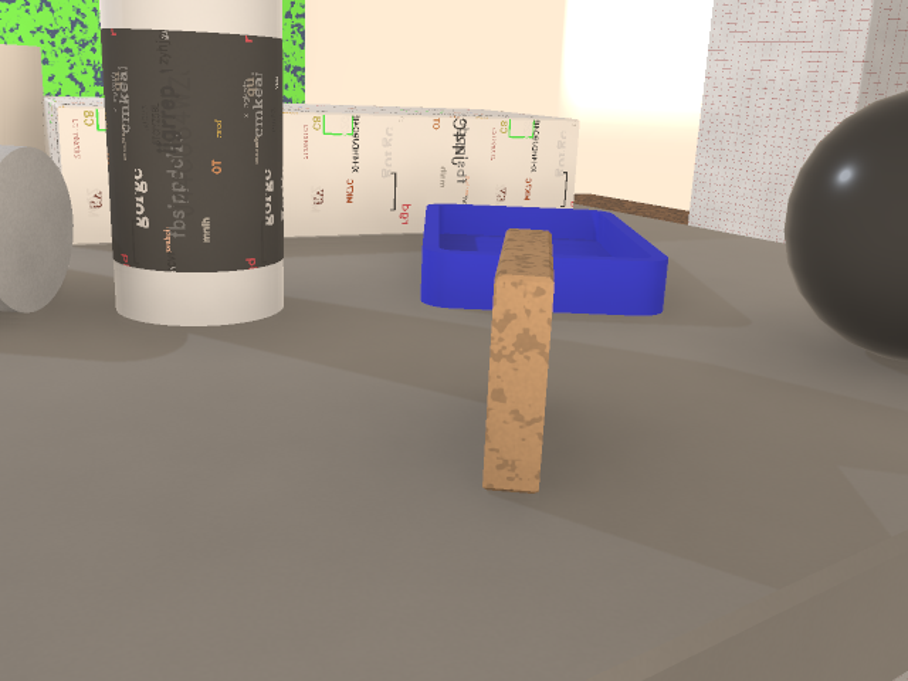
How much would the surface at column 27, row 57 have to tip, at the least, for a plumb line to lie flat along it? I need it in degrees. 0
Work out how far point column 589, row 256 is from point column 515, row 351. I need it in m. 0.21
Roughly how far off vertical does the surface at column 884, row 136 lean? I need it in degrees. 40
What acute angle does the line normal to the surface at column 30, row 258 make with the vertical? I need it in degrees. 90
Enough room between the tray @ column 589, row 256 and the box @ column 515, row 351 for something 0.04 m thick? yes
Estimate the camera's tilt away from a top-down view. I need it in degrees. 74
